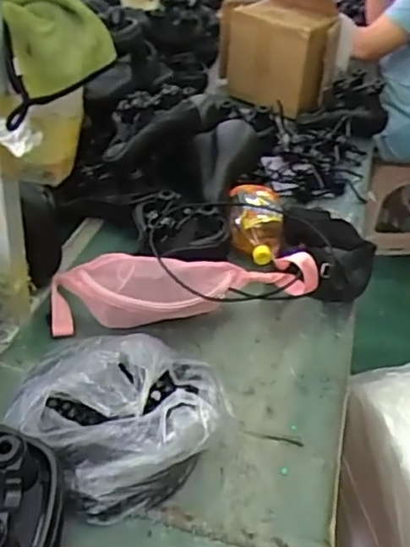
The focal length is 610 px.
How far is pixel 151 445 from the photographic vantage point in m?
0.711

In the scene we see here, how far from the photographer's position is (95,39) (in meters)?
0.755

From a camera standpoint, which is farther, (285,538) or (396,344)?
(396,344)

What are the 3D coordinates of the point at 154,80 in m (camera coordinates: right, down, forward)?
(-0.147, -0.557, 1.745)

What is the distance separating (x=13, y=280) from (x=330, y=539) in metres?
0.554

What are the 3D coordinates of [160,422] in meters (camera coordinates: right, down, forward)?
(-0.052, 0.170, 0.710)

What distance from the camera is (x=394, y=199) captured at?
93.91 inches

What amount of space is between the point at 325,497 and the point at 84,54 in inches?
24.44

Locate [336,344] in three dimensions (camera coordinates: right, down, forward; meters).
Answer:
(0.207, 0.111, 0.975)

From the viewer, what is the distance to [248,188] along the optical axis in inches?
48.26

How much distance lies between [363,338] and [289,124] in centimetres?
75.0

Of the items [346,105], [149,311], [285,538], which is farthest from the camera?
[346,105]

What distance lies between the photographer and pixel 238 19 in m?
1.605

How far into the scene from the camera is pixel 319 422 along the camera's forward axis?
0.859 m

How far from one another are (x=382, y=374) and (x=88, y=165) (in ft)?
2.290

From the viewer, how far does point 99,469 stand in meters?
0.714

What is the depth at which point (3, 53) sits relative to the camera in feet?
2.397

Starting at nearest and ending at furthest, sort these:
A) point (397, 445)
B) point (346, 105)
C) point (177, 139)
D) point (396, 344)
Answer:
point (397, 445) < point (177, 139) < point (346, 105) < point (396, 344)

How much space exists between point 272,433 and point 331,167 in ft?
2.432

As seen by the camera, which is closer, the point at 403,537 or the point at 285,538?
the point at 285,538

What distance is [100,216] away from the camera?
1.215 m

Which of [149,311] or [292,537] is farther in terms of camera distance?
[149,311]

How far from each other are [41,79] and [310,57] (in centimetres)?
98.1
